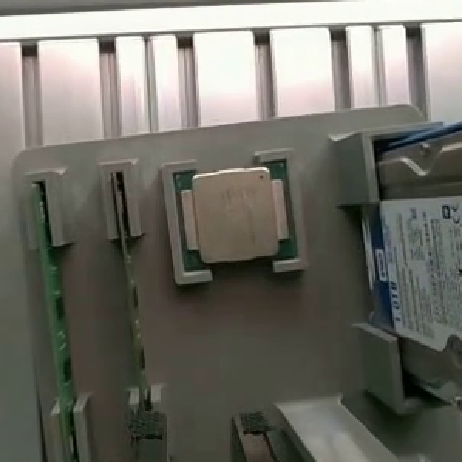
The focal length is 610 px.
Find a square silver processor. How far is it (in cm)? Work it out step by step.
Location: (234, 198)
Opposite edges: (230, 171), (241, 260)
Span in pixels = sqrt((241 - 230)^2 + (260 - 171)^2) = 90 px
Real span ≈ 4.2 cm
Depth = focal length * real span / span in pixels = 610 * 4.2 / 90 = 28.5 cm
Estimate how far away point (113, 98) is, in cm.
31.4
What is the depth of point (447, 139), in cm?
21.1
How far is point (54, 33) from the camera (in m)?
0.311
